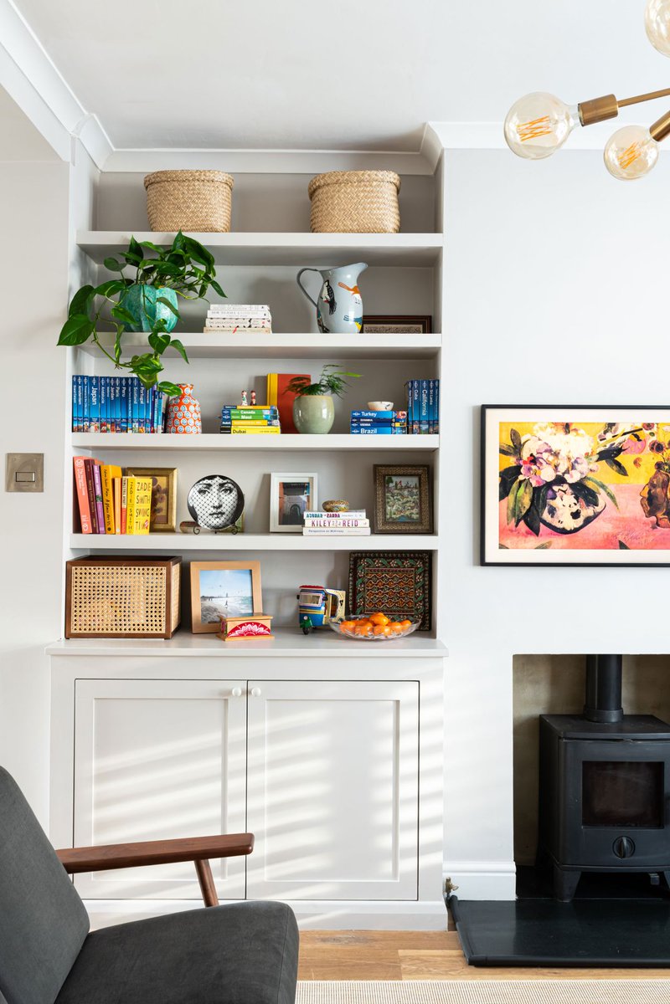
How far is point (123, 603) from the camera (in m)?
2.85
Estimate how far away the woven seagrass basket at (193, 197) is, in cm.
289.8
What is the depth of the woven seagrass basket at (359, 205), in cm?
291.2
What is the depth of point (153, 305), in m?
2.79
